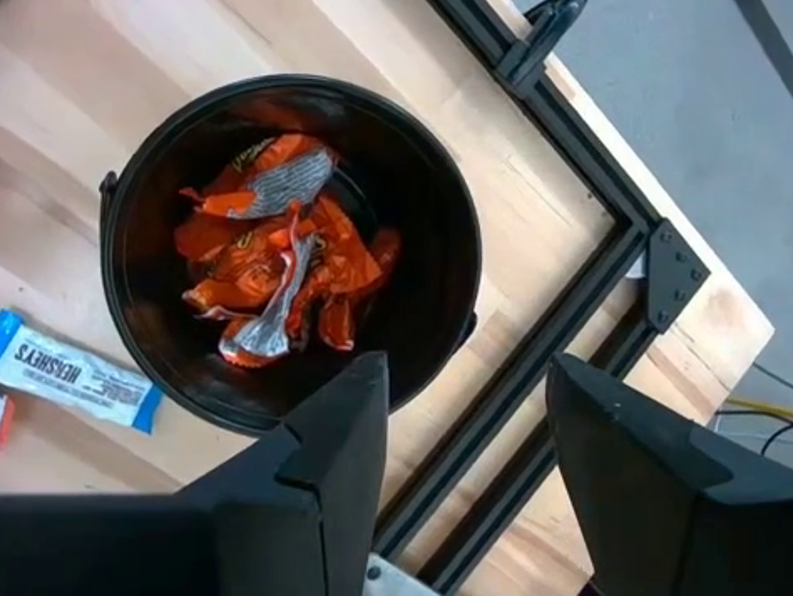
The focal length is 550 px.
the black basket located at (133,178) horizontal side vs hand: left
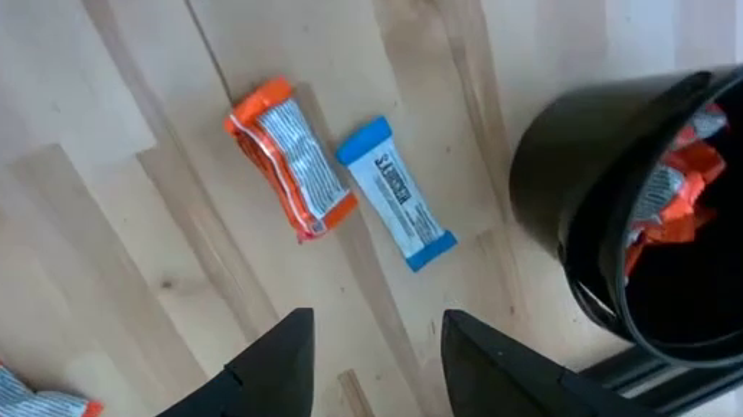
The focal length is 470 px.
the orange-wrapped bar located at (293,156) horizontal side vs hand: left
